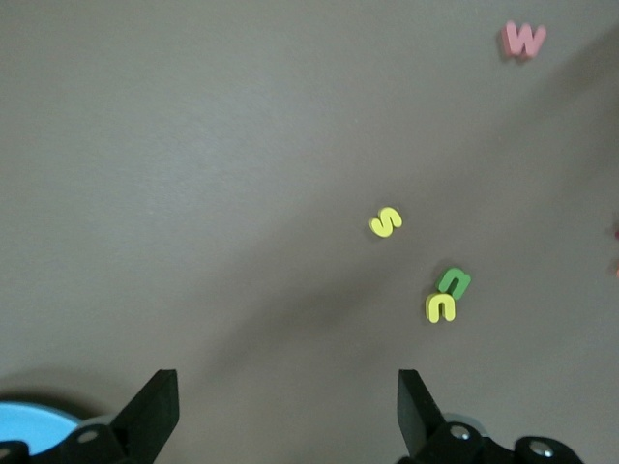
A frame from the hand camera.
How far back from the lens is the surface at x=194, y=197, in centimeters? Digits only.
29.4
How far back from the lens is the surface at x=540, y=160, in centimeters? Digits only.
32.3
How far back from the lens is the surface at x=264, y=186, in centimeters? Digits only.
29.9
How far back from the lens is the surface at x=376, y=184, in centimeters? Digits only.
30.8
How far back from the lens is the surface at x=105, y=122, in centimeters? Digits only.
28.1
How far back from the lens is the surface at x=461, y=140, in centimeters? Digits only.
31.3
